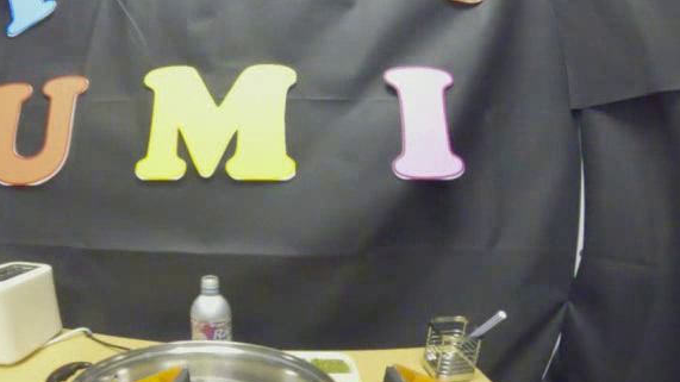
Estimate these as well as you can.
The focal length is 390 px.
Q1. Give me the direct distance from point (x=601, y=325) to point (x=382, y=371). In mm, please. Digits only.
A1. 571

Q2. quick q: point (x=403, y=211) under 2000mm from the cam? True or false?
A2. true

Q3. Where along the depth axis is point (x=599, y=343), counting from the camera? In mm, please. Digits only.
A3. 684

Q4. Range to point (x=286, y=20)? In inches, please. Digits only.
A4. 33.9

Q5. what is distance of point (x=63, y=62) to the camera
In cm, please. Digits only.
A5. 71.5

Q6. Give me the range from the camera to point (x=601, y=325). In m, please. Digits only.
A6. 0.696

